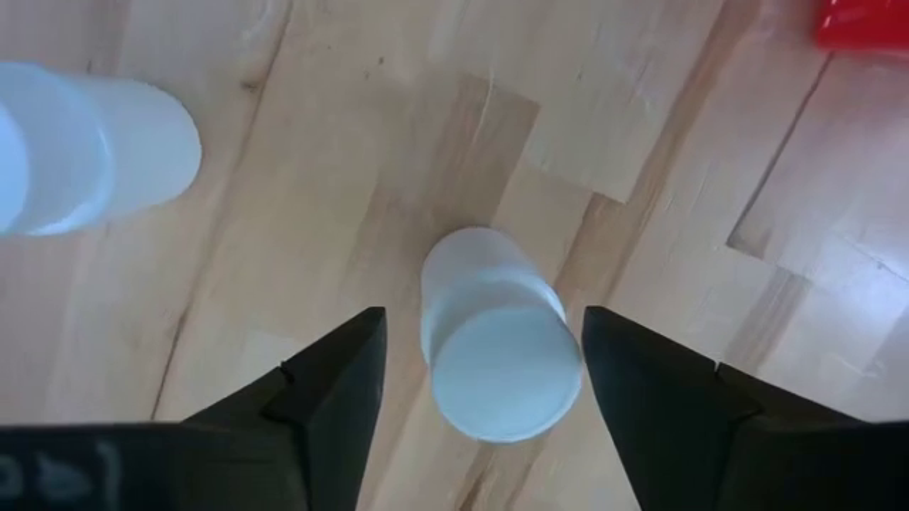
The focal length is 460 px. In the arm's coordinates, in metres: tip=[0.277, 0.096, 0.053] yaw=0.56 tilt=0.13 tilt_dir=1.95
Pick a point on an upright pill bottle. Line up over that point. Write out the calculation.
Upright pill bottle: pixel (496, 341)
Spot straight below the gripper: (497, 331)
Error right in the picture: about -0.001 m
Error up in the picture: about 0.001 m
Picture right, in the arm's axes = (cos(yaw), sin(yaw)) = (cos(0.56), sin(0.56)) = (0.847, 0.531)
Picture up, in the arm's axes = (-sin(yaw), cos(yaw)) = (-0.531, 0.847)
Move = error right * picture right + error up * picture up = -0.001 * (0.847, 0.531) + 0.001 * (-0.531, 0.847) = (-0.001, 0.000) m
Target = tip + move = (0.277, 0.096) + (-0.001, 0.000) = (0.276, 0.096) m
Distance to move = sqrt((-0.001)^2 + 0.000^2) = 0.001 m
Lined up before moving (within 0.02 m)? 0.001 < 0.02, so yes
